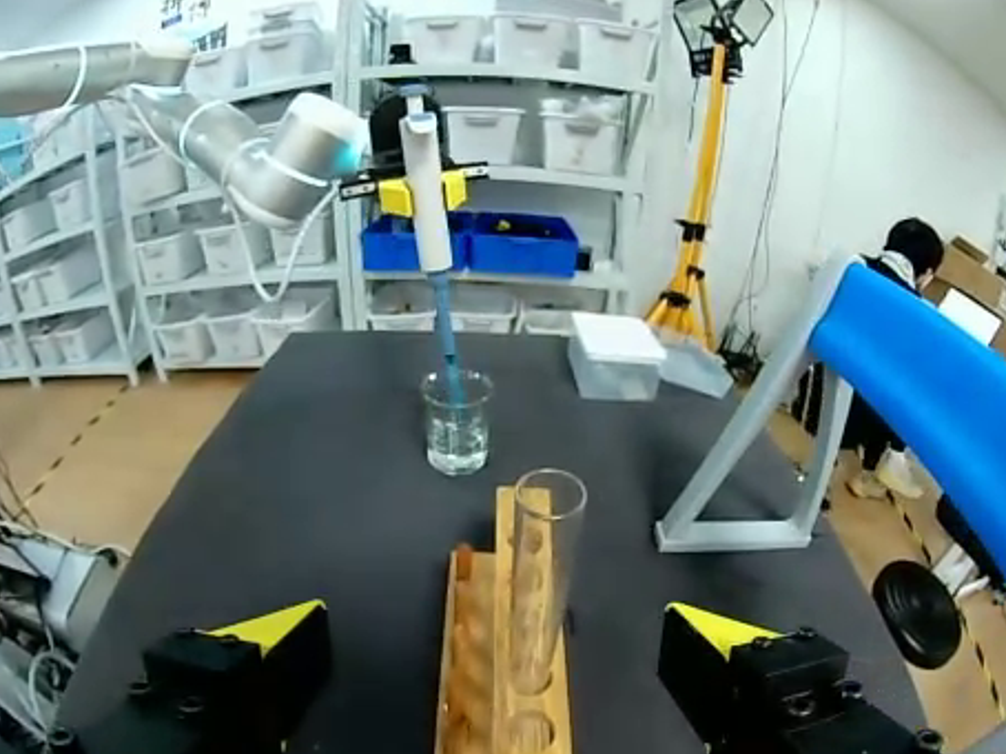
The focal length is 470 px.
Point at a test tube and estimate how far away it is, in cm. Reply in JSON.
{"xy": [550, 497], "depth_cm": 13.5}
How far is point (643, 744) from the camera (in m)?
0.242
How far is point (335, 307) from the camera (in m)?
2.056
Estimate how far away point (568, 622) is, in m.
0.322
